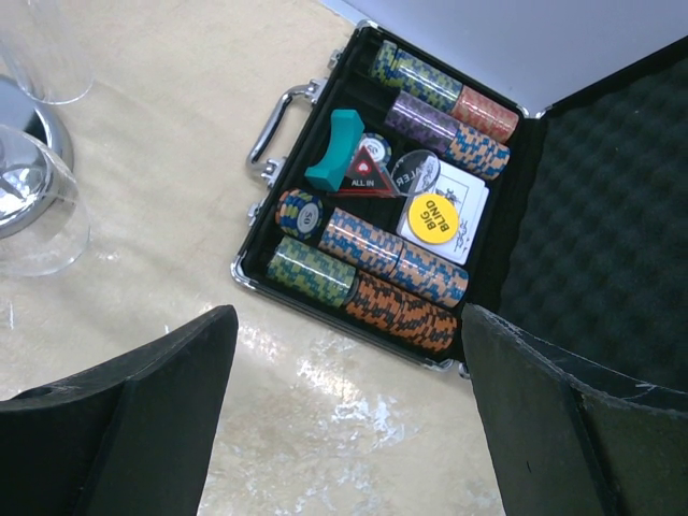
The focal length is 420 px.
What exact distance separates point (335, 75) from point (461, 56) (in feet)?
0.565

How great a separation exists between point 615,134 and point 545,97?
0.465 ft

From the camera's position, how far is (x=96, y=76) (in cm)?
38.2

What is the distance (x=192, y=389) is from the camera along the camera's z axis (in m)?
0.108

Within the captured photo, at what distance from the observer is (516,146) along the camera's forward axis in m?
0.434

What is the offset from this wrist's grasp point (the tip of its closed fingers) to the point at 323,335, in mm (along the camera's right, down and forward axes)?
(-25, 46, 233)

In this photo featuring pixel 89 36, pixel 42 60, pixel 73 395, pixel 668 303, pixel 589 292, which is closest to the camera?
pixel 73 395

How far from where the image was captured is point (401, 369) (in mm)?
393

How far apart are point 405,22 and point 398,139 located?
160 millimetres

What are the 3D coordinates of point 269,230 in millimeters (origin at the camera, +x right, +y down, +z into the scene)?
(-70, -29, 356)

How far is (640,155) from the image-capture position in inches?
12.91

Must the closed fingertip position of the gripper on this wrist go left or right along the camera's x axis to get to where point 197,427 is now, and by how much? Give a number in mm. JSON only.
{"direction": "left", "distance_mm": 40}

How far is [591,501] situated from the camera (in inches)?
2.83

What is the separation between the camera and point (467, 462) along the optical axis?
389mm

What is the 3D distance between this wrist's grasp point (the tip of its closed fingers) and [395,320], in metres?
0.212

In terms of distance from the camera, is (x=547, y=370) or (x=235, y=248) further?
(x=235, y=248)

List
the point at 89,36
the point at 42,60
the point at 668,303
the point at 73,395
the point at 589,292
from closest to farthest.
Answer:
the point at 73,395
the point at 668,303
the point at 589,292
the point at 42,60
the point at 89,36

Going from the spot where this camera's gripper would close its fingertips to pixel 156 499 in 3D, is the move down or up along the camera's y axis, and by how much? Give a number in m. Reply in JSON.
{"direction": "down", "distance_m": 0.032}

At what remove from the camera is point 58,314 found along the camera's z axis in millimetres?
333

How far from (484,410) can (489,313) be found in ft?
0.095

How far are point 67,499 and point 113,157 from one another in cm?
37.2

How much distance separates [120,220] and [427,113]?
11.64 inches

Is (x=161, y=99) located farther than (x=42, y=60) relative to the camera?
Yes

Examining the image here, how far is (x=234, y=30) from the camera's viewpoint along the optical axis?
1.403 feet

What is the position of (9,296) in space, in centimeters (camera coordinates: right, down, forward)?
(-26.9, 2.5, 32.7)

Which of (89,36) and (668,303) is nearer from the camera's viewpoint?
(668,303)

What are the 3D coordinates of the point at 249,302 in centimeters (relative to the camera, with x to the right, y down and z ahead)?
(-9.0, 3.3, 37.2)
